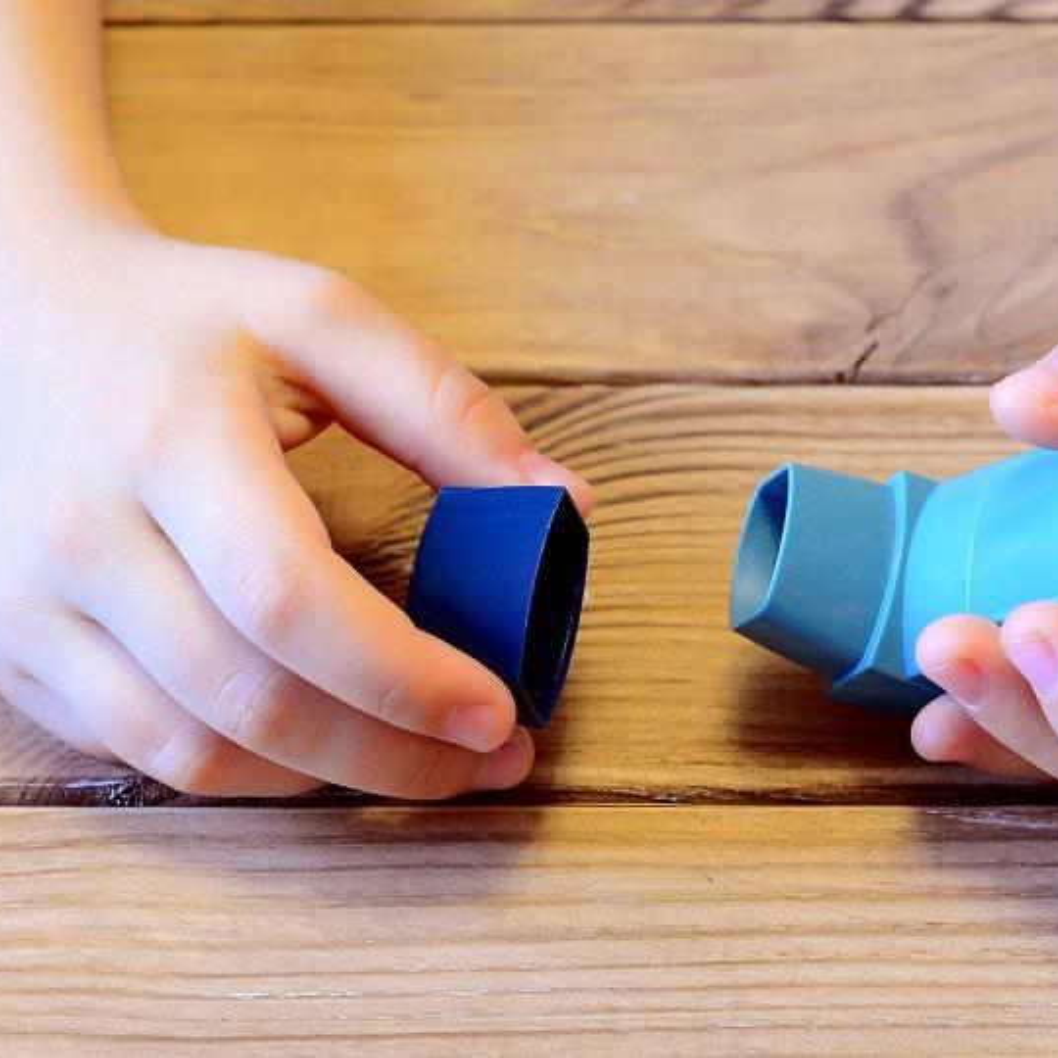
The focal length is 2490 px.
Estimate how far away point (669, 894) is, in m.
0.33
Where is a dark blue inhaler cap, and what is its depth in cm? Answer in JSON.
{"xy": [506, 586], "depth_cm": 31.1}
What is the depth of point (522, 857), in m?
0.33
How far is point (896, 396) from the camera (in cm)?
37.3
